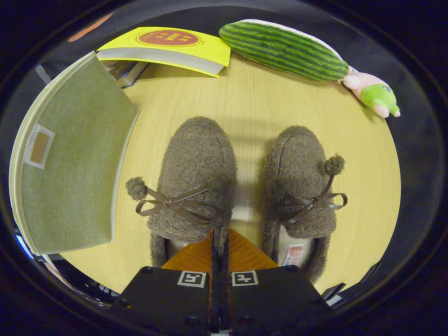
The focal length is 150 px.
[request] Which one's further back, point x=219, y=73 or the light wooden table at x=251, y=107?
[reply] It's point x=219, y=73.
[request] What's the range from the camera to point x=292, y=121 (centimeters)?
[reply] It's roughly 21.1 cm from the lens.
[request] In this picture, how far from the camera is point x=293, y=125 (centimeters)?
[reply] That's 20.9 cm.
